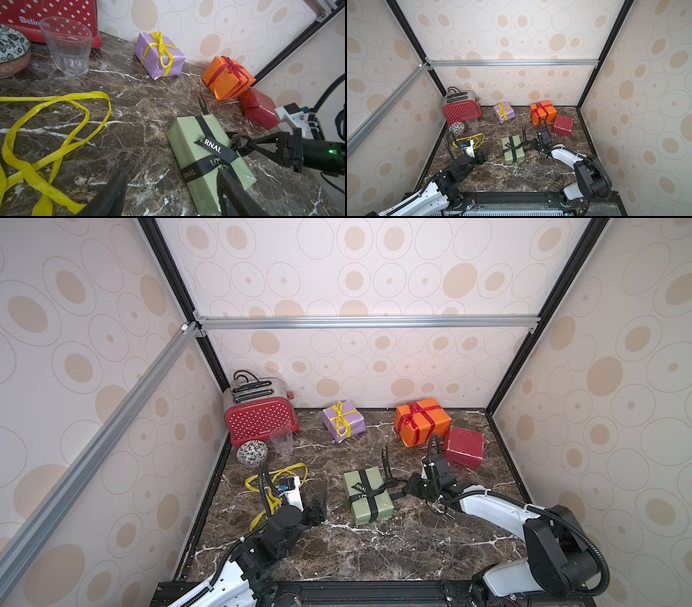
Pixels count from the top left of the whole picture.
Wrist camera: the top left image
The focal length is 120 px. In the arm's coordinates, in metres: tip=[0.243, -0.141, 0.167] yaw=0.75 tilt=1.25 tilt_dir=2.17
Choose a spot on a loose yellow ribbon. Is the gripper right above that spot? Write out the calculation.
Loose yellow ribbon: at (31, 173)
Spot straight below the gripper: (129, 203)
Offset right in the image ~ -0.141 m
Offset up in the image ~ 0.023 m
Image right, in the arm's axes = (cos(yaw), sin(yaw)) = (cos(0.75), sin(0.75)) = (0.732, 0.682)
Image up, in the arm's axes = (-sin(yaw), cos(yaw)) = (-0.682, 0.732)
Move = offset right * image right + offset up * image up = -0.141 * (0.732, 0.682) + 0.023 * (-0.682, 0.732) = (-0.119, -0.079) m
Goal = tip + move = (0.243, -0.141) + (-0.119, -0.079) = (0.124, -0.220) m
Length of the move = sqrt((-0.119)**2 + (-0.079)**2) = 0.143 m
Lined up (within 0.02 m)? 0.143 >= 0.02, so no
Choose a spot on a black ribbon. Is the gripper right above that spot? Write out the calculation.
Black ribbon: at (214, 149)
Spot straight below the gripper: (129, 203)
Offset right in the image ~ 0.139 m
Offset up in the image ~ 0.084 m
Image right, in the arm's axes = (cos(yaw), sin(yaw)) = (cos(0.75), sin(0.75)) = (0.732, 0.682)
Image up, in the arm's axes = (-sin(yaw), cos(yaw)) = (-0.682, 0.732)
Move = offset right * image right + offset up * image up = 0.139 * (0.732, 0.682) + 0.084 * (-0.682, 0.732) = (0.044, 0.156) m
Goal = tip + move = (0.243, -0.141) + (0.044, 0.156) = (0.287, 0.015) m
Length of the move = sqrt(0.044**2 + 0.156**2) = 0.162 m
Lined up (within 0.02 m)? 0.162 >= 0.02, so no
